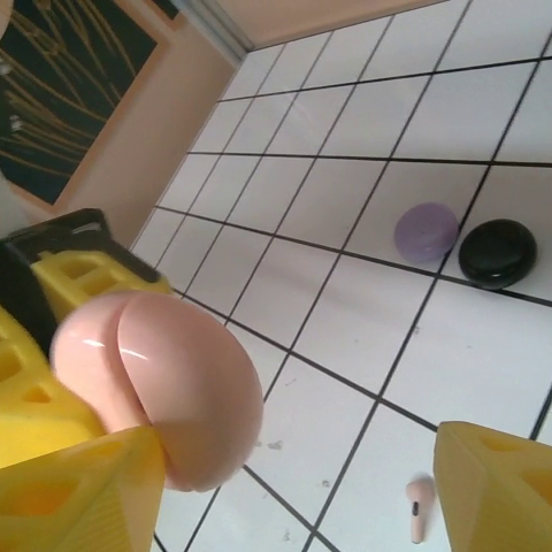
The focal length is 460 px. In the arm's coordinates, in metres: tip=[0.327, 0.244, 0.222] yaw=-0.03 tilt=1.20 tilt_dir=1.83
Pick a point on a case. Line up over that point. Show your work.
Case: pixel (169, 385)
Where the gripper would land: (550, 546)
Gap right in the picture ≈ -0.011 m
Gap up in the picture ≈ 0.008 m
Picture right, in the arm's axes = (cos(yaw), sin(yaw)) = (cos(-0.03), sin(-0.03)) = (1.000, -0.030)
Picture up, in the arm's axes = (-sin(yaw), cos(yaw)) = (0.030, 1.000)
Move = gap right × picture right + gap up × picture up = -0.011 × (1.000, -0.030) + 0.008 × (0.030, 1.000) = (-0.011, 0.008) m
Goal = tip + move = (0.327, 0.244) + (-0.011, 0.008) = (0.316, 0.252) m
Length of the move = √((-0.011)² + 0.008²) = 0.014 m
Lined up to begin with (within 0.02 m)? 0.014 < 0.02, so yes
